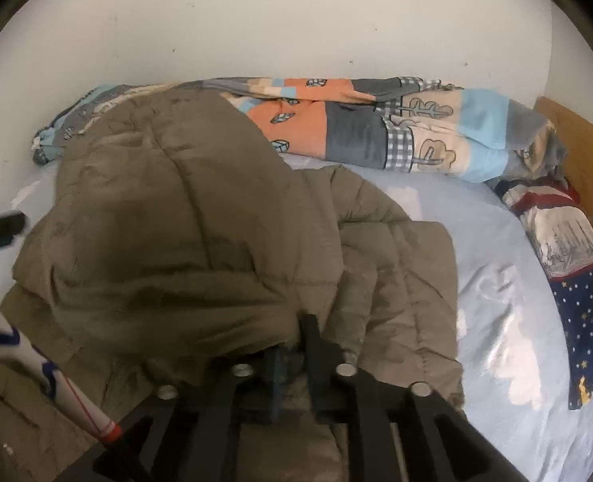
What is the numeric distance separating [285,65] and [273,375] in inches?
39.13

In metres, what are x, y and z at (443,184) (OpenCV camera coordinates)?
(0.316, -0.127, 0.457)

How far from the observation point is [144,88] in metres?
0.64

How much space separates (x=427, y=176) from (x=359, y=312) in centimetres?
44.0

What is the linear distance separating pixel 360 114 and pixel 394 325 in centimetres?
45.0

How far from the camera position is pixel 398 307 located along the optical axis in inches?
6.49

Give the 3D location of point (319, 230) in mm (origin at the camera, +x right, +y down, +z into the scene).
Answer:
(16, -7, 167)

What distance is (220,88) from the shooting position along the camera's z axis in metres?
0.47

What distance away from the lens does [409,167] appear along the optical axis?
45.3 cm

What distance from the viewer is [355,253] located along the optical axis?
0.19 m

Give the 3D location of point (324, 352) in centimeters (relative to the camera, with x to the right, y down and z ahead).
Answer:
(1.1, 4.1, 8.3)

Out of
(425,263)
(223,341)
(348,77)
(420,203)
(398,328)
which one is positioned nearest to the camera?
(223,341)

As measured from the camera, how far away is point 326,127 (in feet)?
1.43

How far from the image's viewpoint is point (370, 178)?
43.9 centimetres

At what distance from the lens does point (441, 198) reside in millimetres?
420

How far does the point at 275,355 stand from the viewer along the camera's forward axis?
83 mm

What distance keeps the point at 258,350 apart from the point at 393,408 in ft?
0.18

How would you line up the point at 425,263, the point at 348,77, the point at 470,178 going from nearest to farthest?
the point at 425,263 → the point at 470,178 → the point at 348,77

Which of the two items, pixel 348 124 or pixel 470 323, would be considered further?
pixel 348 124

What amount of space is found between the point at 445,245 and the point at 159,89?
33.90 inches

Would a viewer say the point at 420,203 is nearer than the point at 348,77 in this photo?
Yes

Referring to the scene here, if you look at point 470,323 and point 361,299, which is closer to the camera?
point 361,299
